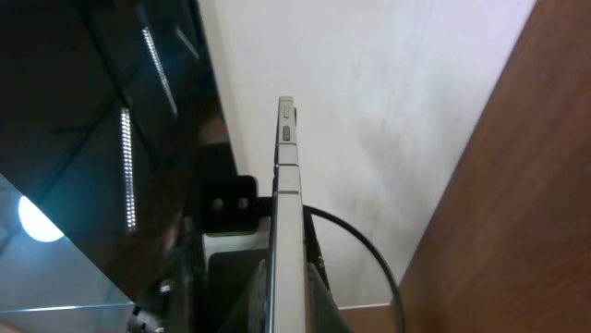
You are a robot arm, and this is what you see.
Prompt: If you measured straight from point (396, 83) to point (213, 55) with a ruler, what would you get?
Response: 24.5 centimeters or so.

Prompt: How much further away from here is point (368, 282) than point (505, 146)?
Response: Something like 42.8 centimeters.

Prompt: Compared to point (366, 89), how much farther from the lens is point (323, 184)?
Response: 13.3 centimeters behind.

